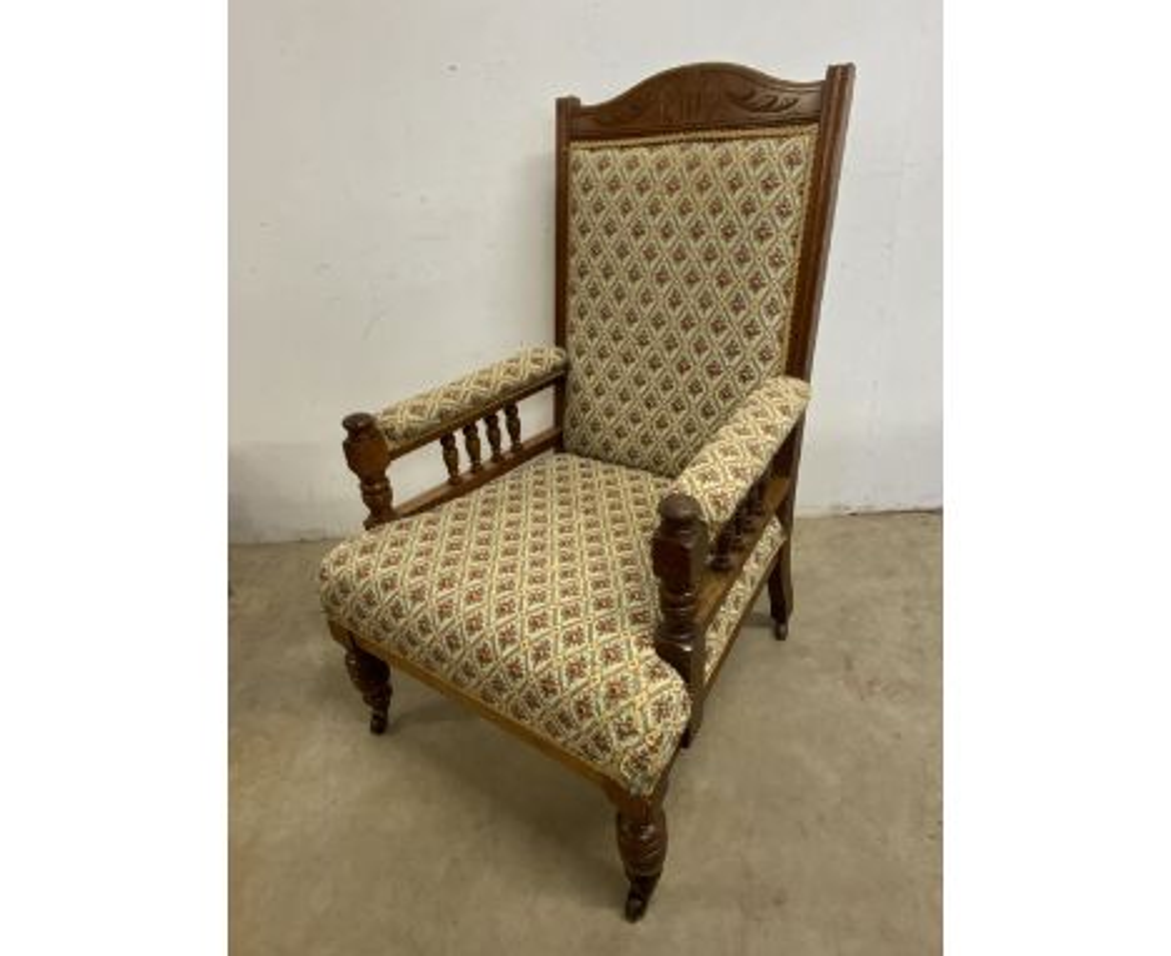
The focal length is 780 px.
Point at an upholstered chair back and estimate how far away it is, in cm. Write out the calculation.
Pixel: (679, 284)
Edge pixels: (621, 464), (726, 131)
Apparent size = sqrt((726 - 621)**2 + (464 - 131)**2) = 349 px
Real size ~ 60.8 cm
Distance = focal length * real size / apparent size = 780 * 60.8 / 349 = 135.9 cm
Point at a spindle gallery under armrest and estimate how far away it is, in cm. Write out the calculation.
Pixel: (446, 436)
Edge pixels: (359, 479), (559, 426)
Apparent size = sqrt((559 - 359)**2 + (479 - 426)**2) = 207 px
Real size ~ 33.2 cm
Distance = focal length * real size / apparent size = 780 * 33.2 / 207 = 125.1 cm
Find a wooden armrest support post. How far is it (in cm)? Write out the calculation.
Pixel: (681, 594)
Edge pixels: (676, 496), (689, 737)
Apparent size = sqrt((689 - 676)**2 + (737 - 496)**2) = 241 px
Real size ~ 28.6 cm
Distance = focal length * real size / apparent size = 780 * 28.6 / 241 = 92.6 cm
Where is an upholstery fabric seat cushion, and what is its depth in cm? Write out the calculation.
Pixel: (531, 609)
Edge pixels: (376, 529), (686, 694)
Apparent size = sqrt((686 - 376)**2 + (694 - 529)**2) = 351 px
Real size ~ 50.3 cm
Distance = focal length * real size / apparent size = 780 * 50.3 / 351 = 111.8 cm
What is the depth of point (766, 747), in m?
1.451
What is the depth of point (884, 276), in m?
1.733
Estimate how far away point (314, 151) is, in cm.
164.5
